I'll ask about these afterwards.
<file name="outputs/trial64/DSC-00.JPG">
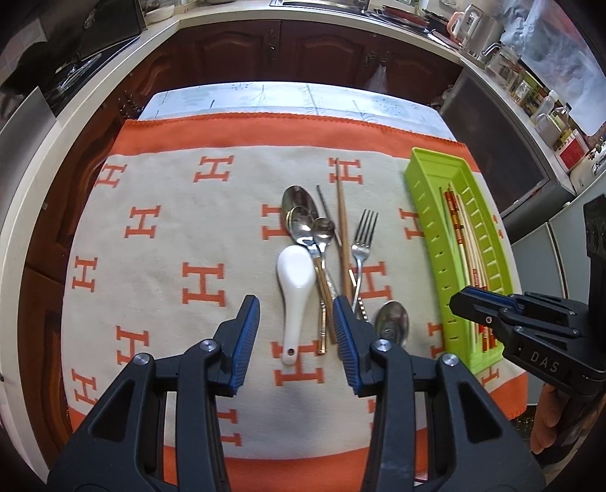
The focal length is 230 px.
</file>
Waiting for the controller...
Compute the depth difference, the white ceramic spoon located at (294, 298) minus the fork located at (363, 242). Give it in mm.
-44 mm

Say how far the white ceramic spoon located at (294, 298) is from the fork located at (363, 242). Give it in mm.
99 mm

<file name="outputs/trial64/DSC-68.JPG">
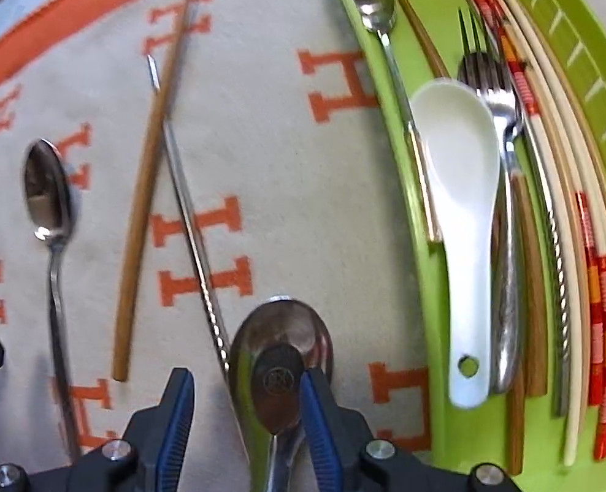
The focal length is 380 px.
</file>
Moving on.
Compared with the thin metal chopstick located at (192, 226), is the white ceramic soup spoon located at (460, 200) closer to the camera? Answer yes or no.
yes

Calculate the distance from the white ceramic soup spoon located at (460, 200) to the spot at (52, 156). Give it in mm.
195 mm

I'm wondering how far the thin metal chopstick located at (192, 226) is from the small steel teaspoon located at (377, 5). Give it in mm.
138 mm

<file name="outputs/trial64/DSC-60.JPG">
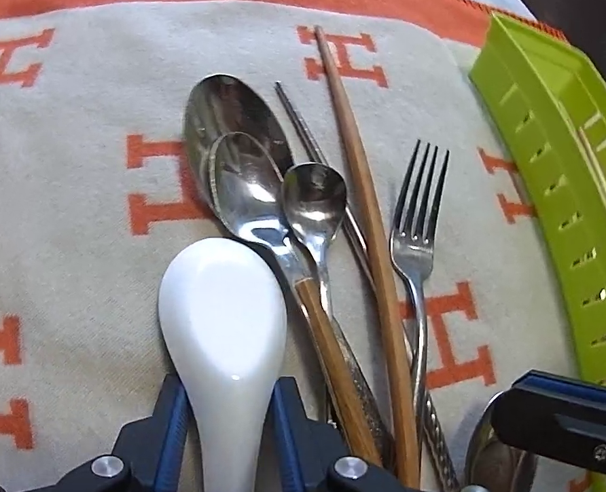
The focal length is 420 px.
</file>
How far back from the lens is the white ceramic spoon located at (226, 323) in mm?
112 mm

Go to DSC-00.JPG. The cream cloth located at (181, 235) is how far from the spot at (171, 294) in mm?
64 mm

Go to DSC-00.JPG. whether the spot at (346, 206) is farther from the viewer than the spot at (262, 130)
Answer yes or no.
no

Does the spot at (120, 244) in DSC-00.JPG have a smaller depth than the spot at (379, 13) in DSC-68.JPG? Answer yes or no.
no

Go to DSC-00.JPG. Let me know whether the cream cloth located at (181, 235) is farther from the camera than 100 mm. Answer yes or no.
yes

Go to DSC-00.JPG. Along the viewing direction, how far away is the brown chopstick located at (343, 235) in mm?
245 mm

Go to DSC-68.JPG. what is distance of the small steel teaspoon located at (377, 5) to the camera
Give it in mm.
152 mm

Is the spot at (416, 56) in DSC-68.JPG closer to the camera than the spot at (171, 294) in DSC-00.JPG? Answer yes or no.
yes

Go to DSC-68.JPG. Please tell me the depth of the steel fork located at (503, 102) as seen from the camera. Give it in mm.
133 mm

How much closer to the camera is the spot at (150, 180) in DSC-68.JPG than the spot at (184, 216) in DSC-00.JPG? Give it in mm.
74 mm

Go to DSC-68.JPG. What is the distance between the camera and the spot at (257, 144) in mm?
160 mm

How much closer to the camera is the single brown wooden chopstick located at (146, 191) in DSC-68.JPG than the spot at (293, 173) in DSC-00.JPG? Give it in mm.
113 mm

